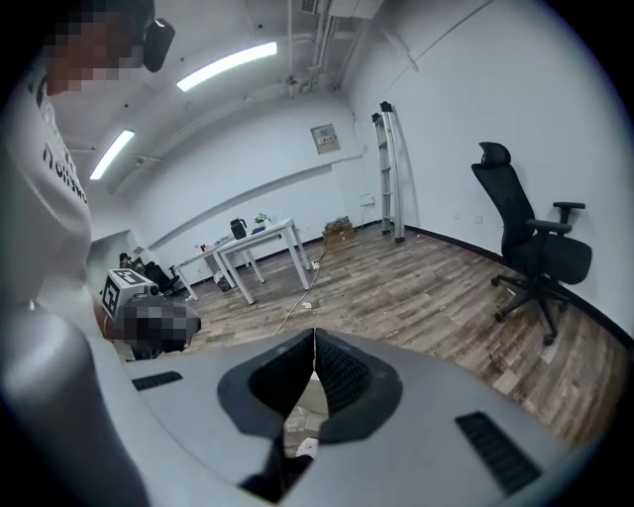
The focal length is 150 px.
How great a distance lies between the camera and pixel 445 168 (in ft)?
3.89

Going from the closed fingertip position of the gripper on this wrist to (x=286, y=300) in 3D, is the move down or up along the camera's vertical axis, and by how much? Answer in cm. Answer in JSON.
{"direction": "down", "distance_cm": 43.4}

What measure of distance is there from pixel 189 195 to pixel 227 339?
9.721 ft

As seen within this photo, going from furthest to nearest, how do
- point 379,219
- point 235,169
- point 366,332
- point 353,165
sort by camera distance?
1. point 379,219
2. point 353,165
3. point 235,169
4. point 366,332

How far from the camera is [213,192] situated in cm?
252.5

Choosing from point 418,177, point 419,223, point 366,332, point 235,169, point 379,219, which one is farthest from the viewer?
point 379,219

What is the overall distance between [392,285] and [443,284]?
440mm

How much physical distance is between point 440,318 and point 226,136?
3.98 metres

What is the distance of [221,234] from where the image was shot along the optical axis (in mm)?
2877

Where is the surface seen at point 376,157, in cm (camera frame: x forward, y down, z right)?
(226.4, -173.9, 108.5)

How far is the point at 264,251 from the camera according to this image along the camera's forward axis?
3.18m

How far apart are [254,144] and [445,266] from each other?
11.408 feet

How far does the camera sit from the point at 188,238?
2765mm

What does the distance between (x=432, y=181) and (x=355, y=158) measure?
5.691ft

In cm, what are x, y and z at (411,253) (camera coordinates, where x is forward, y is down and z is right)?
(162.9, -3.8, 116.0)

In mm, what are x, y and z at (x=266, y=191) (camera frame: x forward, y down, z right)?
(2716, -1261, -946)

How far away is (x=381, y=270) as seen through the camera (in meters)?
1.52

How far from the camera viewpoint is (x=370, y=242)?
2.31 m

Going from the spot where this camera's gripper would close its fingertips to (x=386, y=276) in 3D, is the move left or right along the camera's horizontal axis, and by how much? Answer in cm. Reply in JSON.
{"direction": "right", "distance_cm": 72.0}

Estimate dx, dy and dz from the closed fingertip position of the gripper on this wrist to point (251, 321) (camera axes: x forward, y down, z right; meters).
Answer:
(1.306, 0.623, -0.659)

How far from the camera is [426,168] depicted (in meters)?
1.45

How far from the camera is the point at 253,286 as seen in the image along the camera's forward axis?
85.58 inches

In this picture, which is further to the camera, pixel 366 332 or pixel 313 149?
pixel 313 149

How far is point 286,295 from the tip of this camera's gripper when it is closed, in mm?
1657

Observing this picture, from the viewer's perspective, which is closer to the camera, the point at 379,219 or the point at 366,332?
the point at 366,332

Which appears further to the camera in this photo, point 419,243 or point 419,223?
point 419,223

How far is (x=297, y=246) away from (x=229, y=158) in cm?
225.1
